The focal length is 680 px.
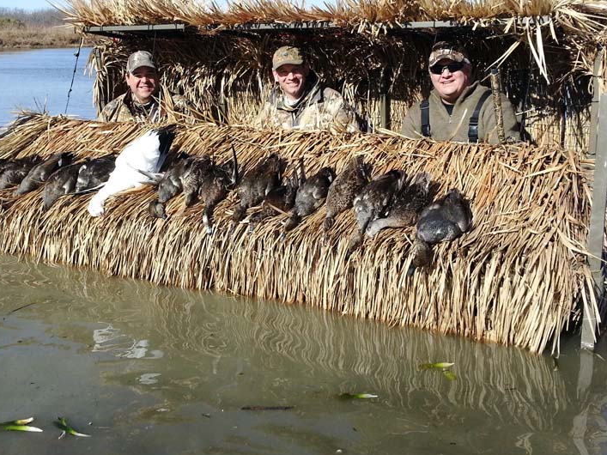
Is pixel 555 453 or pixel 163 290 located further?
pixel 163 290

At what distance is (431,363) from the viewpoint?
185 inches

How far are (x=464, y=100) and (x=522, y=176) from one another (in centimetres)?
138

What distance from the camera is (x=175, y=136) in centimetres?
670

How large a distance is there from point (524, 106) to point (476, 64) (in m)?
0.65

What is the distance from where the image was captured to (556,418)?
4.07m

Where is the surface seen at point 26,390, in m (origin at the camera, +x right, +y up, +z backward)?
(-1.72, -1.01, -4.20)

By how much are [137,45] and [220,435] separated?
544cm

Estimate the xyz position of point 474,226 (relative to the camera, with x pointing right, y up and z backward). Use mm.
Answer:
(1247, 13, -5078)

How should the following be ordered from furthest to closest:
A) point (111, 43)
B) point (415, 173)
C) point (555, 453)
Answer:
point (111, 43) → point (415, 173) → point (555, 453)

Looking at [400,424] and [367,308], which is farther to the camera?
[367,308]

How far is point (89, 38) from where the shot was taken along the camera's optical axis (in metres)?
7.38

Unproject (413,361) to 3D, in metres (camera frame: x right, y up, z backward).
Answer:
(0.74, -0.91, -4.73)

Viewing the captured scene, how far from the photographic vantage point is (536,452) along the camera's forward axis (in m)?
3.73

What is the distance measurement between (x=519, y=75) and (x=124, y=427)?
5178 millimetres

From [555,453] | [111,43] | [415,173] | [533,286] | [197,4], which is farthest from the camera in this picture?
[111,43]

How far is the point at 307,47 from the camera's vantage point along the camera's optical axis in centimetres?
743

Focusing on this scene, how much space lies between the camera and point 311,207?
5.58 m

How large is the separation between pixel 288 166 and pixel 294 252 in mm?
999

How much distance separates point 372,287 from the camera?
16.8 ft

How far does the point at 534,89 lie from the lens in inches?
270

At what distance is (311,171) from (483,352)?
2099 mm

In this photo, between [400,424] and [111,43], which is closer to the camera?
[400,424]
